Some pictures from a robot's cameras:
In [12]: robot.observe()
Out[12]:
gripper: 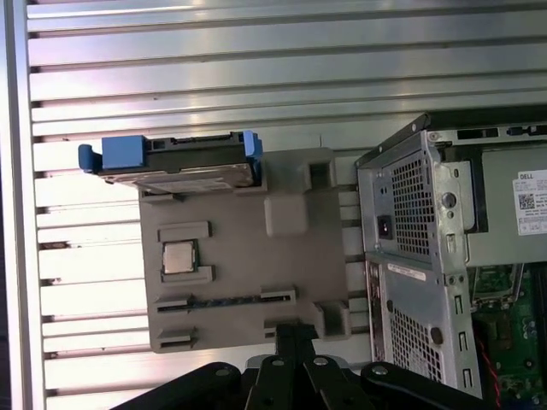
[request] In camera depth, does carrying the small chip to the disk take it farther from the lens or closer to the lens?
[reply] closer
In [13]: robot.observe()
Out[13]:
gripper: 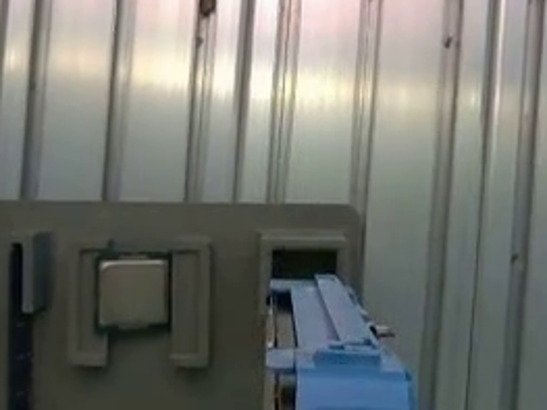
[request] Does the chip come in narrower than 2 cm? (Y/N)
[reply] N
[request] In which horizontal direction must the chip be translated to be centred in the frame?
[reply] right
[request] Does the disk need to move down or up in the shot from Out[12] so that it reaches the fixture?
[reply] down
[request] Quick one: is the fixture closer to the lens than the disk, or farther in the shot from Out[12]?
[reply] farther
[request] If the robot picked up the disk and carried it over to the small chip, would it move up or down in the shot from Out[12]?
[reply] down
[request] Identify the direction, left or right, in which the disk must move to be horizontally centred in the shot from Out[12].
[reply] right
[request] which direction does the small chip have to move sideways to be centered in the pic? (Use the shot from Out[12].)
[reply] right
